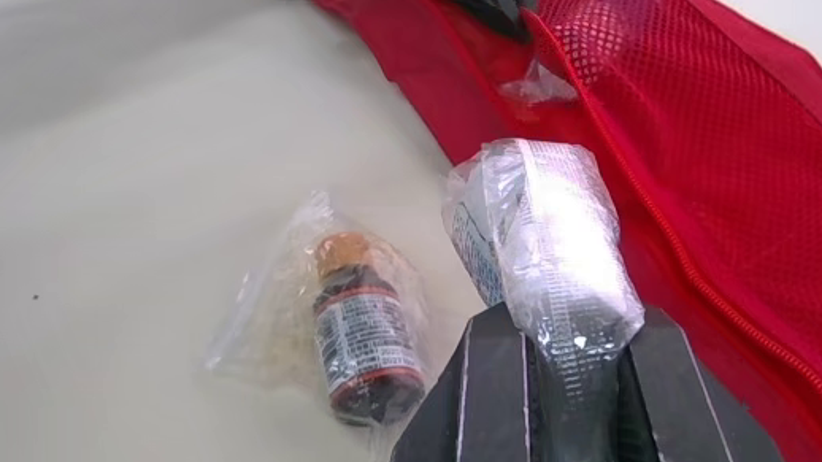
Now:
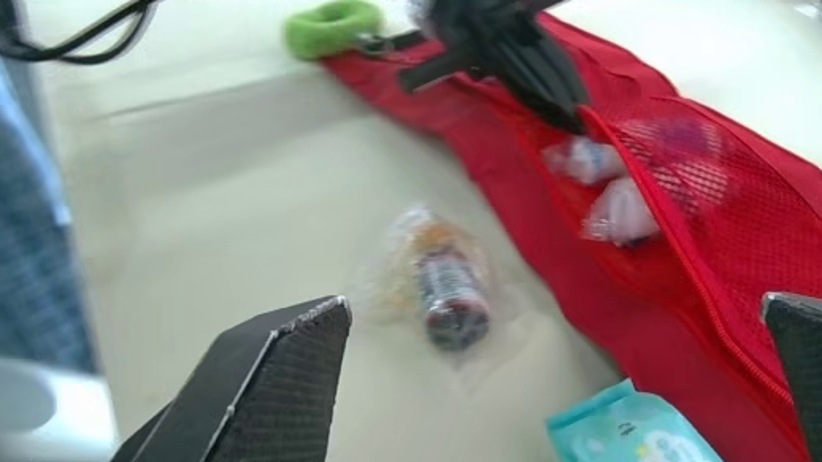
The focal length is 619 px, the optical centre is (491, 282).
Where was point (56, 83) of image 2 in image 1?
out of view
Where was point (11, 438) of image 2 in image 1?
out of view
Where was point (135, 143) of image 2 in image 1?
out of view
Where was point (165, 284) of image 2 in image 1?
out of view
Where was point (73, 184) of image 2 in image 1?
out of view
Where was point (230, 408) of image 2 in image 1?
on the gripper
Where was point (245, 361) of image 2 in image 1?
on the gripper
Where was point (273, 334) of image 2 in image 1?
on the gripper
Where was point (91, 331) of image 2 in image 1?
out of view
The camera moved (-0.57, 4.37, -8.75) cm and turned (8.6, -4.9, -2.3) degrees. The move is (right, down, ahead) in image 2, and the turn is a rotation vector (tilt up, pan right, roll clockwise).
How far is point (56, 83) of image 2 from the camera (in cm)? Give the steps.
Match in image 1: out of view, so can't triangulate
Depth ≈ 40.1 cm
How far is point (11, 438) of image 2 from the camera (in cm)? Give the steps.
Match in image 1: out of view, so can't triangulate
Depth ≈ 36.4 cm
